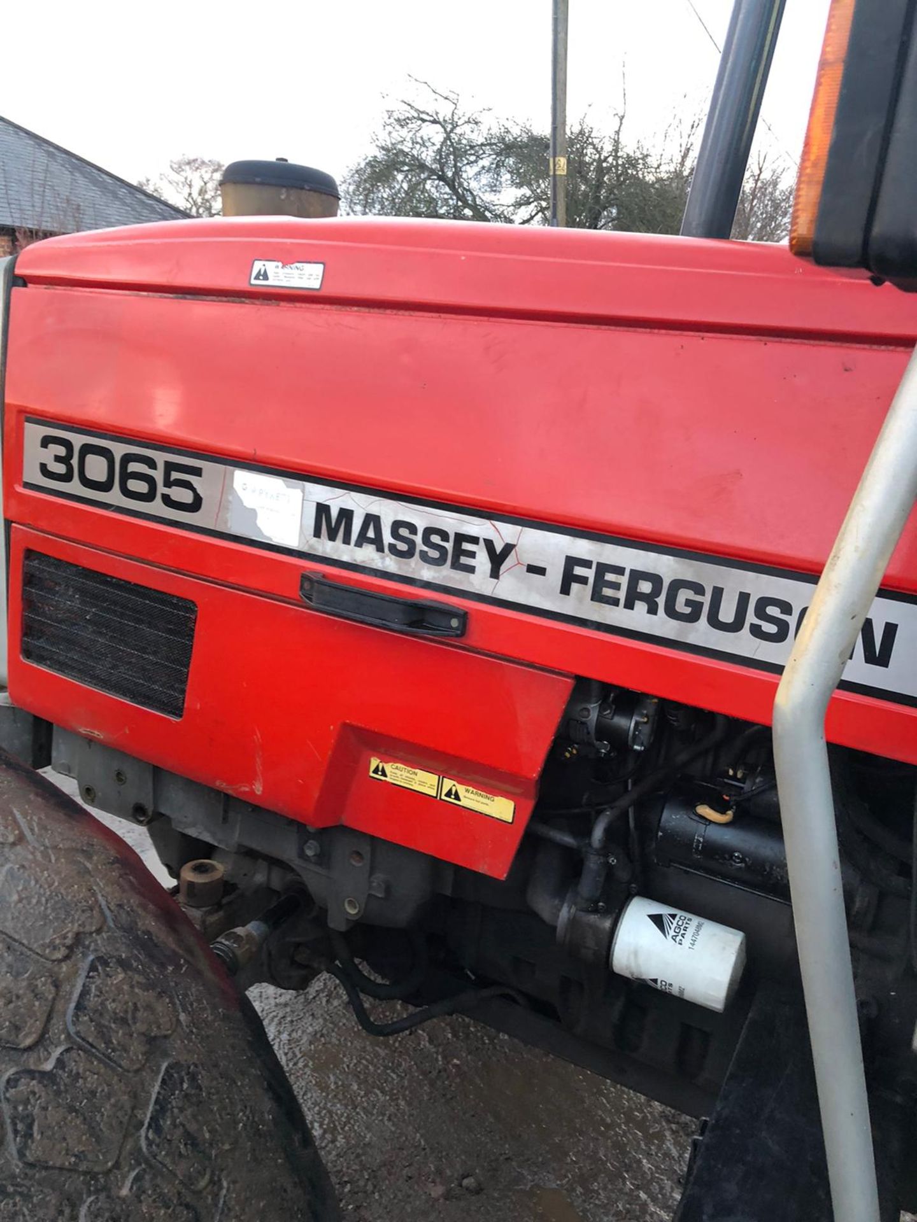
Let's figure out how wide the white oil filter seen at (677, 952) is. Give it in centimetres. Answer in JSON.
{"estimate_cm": 11.0}

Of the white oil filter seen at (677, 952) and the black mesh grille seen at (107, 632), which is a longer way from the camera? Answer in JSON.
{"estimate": "black mesh grille"}

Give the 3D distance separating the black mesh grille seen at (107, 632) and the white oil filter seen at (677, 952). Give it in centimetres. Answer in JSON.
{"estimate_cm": 94.6}

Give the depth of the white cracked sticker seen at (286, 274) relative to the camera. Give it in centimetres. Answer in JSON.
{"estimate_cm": 174.5}

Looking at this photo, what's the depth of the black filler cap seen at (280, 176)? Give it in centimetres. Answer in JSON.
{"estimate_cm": 215.6}

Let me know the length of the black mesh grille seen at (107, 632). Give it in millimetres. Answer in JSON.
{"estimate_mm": 283}

